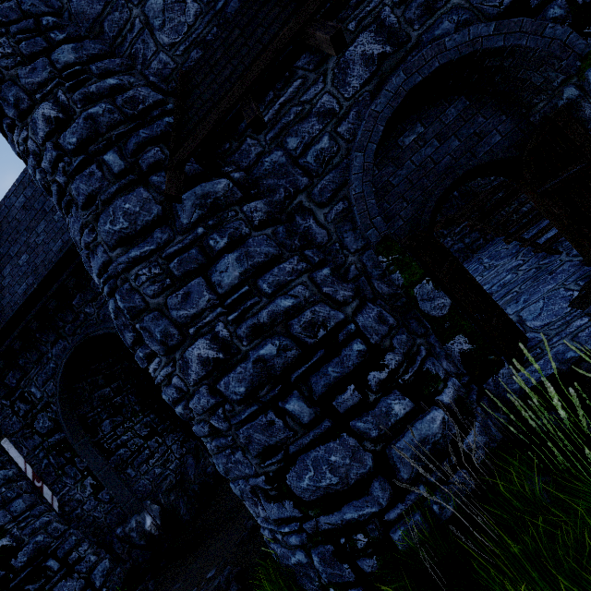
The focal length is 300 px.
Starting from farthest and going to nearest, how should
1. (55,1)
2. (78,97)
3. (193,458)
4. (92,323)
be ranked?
(193,458), (92,323), (55,1), (78,97)

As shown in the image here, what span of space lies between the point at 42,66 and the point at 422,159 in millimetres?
5931

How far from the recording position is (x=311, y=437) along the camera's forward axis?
3.48 meters

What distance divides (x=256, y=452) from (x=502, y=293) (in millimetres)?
6647

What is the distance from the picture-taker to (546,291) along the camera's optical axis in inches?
227

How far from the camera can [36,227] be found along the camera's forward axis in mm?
8523

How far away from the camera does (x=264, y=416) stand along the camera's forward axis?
3.62 meters

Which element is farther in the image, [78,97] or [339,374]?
[78,97]

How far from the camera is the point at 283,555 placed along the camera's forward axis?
410 cm

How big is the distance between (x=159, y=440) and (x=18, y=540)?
15.0 ft

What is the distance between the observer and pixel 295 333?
3686 millimetres

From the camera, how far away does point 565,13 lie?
139 inches

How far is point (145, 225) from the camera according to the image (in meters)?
3.96

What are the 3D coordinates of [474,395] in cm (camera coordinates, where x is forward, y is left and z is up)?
(394, -238, -133)

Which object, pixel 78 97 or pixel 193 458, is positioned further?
pixel 193 458

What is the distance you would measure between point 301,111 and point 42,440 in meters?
12.9

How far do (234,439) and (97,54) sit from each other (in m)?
5.98

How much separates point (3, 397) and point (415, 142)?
14180 mm

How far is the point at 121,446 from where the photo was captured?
10.7 meters

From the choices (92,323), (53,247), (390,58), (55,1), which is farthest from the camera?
(92,323)

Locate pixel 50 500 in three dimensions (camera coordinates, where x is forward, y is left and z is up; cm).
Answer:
(907, 753, -628)

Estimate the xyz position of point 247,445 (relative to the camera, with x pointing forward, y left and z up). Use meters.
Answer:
(3.75, 0.60, -1.90)
